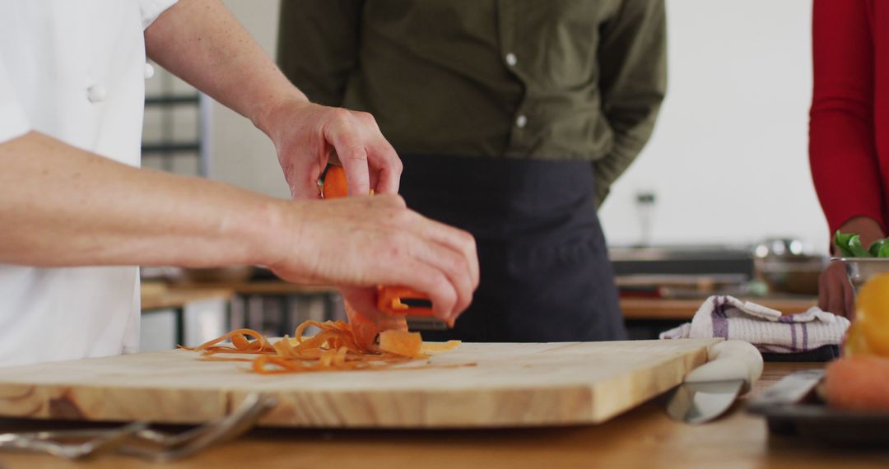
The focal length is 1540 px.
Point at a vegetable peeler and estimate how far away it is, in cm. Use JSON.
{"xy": [409, 308], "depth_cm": 115.0}
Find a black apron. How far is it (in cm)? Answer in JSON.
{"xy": [523, 247], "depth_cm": 184.5}
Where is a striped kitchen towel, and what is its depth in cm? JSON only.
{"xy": [762, 325], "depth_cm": 126.0}
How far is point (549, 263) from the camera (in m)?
1.854
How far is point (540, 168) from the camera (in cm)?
186.9
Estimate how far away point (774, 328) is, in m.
1.255
